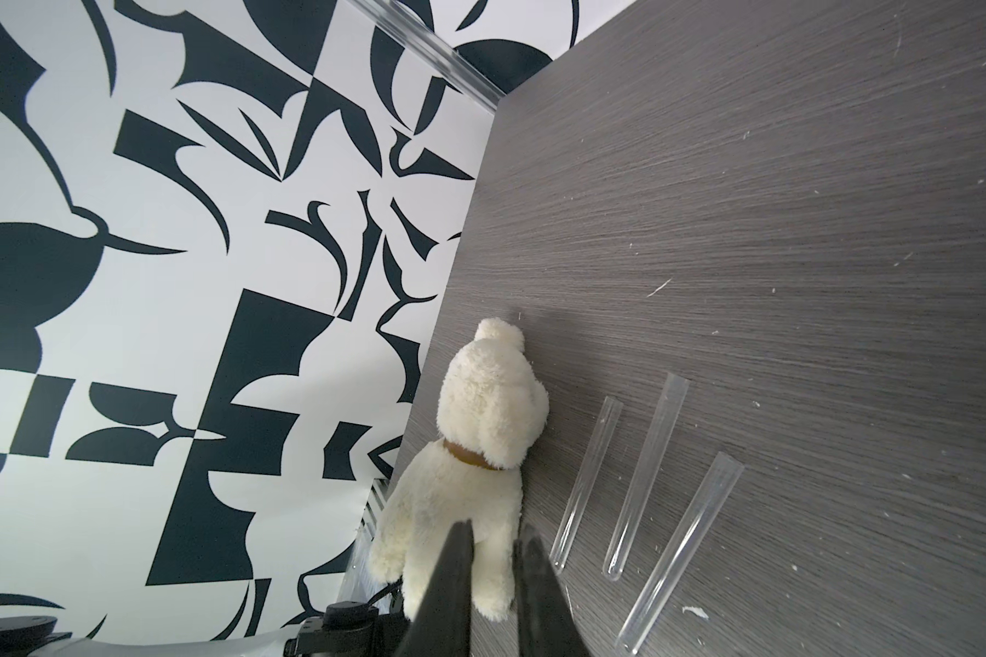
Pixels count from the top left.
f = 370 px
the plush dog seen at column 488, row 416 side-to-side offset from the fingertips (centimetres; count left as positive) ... +1.9
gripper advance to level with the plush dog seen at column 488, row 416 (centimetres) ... 18.4
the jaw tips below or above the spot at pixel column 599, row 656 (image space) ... above
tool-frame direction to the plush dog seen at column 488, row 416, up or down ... down
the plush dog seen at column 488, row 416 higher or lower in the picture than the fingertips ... higher
